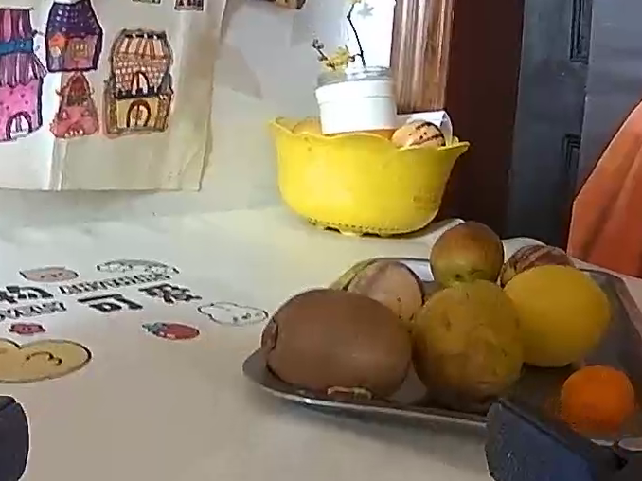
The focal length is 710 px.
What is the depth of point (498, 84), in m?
0.889
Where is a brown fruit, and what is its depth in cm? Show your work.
Location: (329, 338)
Endpoints: (263, 333), (410, 349)
Span in the image = √((410 − 263)² + (349 − 333)²) = 148 px
True span ≈ 6.2 cm
Distance from the camera = focal length × true span / span in the image = 710 × 6.2 / 148 = 29.7 cm
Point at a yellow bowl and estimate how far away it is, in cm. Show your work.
Location: (355, 184)
Endpoints: (277, 170), (443, 192)
Span in the image = √((443 − 277)² + (192 − 170)²) = 167 px
True span ≈ 16.6 cm
Distance from the camera = focal length × true span / span in the image = 710 × 16.6 / 167 = 70.6 cm
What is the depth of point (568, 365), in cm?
34.9
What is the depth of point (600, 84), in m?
0.852
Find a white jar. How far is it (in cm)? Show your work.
Location: (350, 98)
Endpoints: (318, 104), (394, 97)
Span in the image = √((394 − 318)² + (104 − 97)²) = 76 px
True span ≈ 7.6 cm
Distance from the camera = focal length × true span / span in the image = 710 × 7.6 / 76 = 71.0 cm
